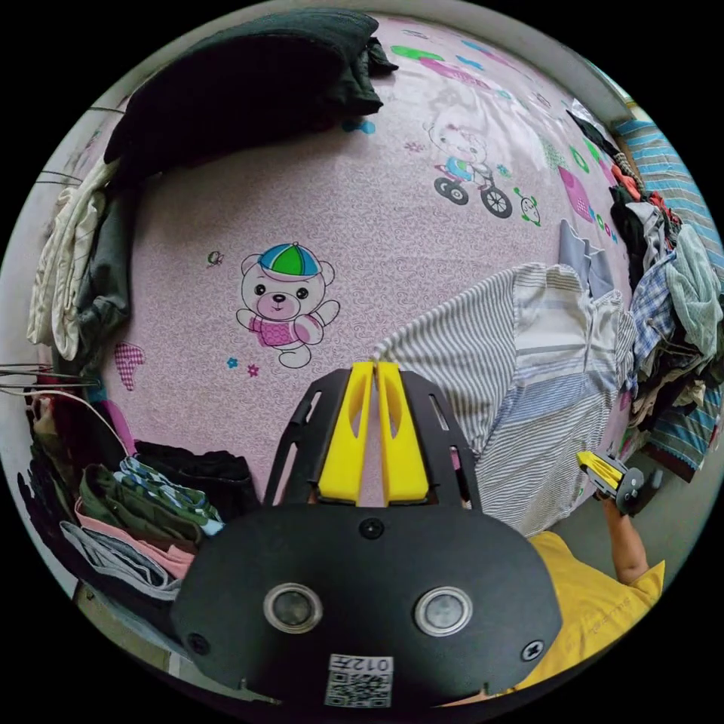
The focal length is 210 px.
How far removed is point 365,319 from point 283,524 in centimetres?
24.4

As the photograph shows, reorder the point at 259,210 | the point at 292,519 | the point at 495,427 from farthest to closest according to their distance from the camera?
the point at 495,427 → the point at 259,210 → the point at 292,519

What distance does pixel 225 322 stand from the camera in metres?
0.244

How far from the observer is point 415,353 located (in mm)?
271

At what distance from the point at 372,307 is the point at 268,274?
0.465 feet

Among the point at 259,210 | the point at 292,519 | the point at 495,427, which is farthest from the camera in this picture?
the point at 495,427

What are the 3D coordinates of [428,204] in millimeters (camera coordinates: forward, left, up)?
(239, -90, 233)

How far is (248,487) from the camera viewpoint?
274 mm

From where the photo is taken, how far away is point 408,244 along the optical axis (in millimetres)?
250

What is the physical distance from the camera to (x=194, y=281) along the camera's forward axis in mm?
227

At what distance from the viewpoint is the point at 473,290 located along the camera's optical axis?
264 millimetres

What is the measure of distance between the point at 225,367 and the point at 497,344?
39.6 centimetres

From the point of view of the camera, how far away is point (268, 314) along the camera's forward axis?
0.250 metres

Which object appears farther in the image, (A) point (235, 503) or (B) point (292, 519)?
(A) point (235, 503)

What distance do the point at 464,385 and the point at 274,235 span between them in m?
0.332

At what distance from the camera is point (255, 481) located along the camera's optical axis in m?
0.299

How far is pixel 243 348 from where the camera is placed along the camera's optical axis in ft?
0.838

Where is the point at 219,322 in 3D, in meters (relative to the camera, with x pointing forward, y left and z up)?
(0.243, 0.197, 0.062)

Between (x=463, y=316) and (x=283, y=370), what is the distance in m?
0.255

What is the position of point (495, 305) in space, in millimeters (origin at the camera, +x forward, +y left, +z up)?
(269, -191, 92)

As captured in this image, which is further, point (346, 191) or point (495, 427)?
point (495, 427)

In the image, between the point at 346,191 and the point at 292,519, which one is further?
the point at 346,191

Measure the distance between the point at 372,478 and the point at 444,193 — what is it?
45.7 centimetres
